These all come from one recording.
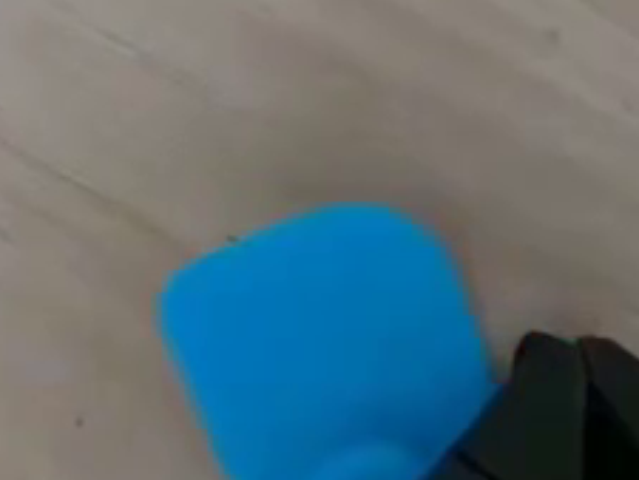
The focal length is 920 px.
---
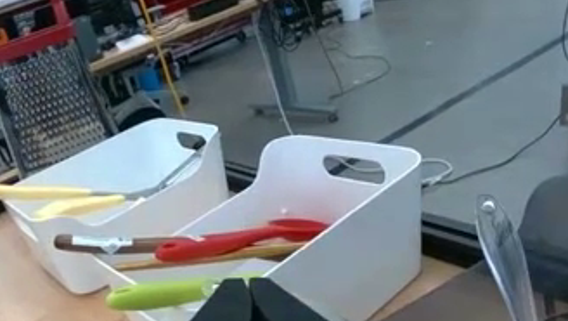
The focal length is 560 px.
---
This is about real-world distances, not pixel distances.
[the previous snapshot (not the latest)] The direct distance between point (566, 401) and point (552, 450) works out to 0.4 in.
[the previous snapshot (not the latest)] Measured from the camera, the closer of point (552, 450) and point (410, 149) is point (552, 450).
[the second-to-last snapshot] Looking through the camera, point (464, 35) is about 3.8 in away.
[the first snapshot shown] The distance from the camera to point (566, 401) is 3.2 in.
